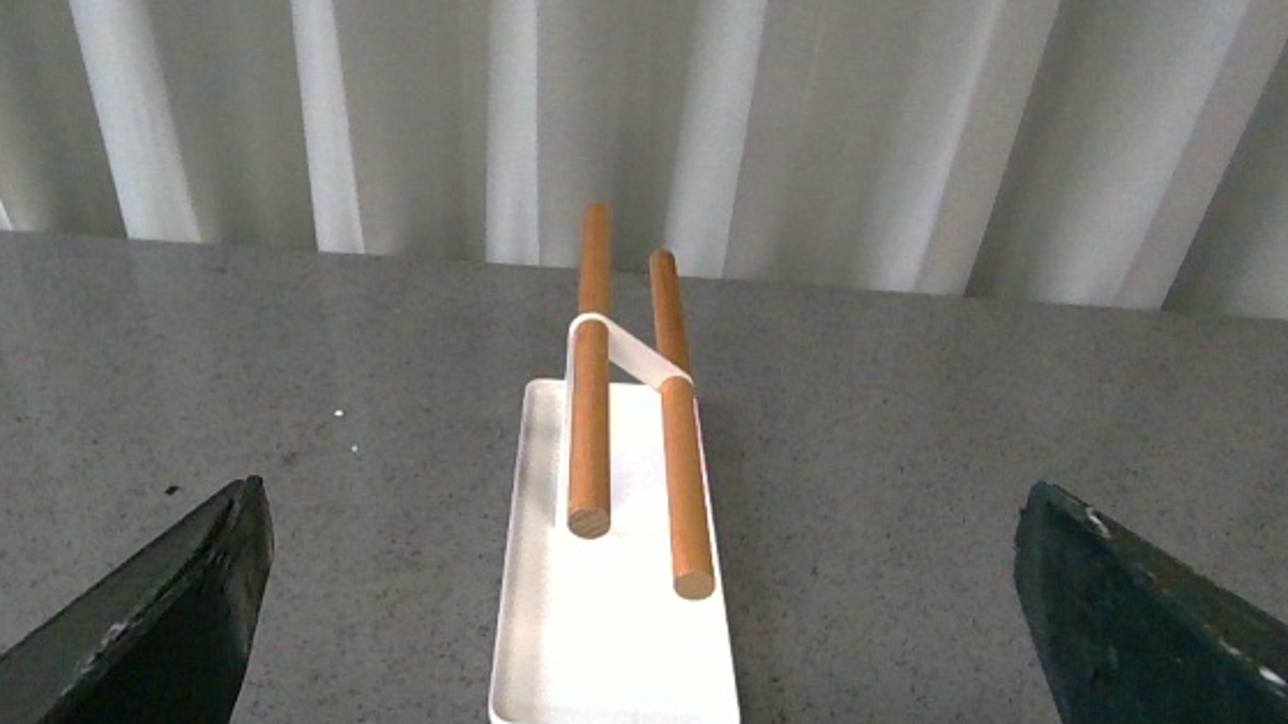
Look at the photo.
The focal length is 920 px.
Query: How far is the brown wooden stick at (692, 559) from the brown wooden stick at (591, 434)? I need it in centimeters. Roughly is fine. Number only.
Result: 6
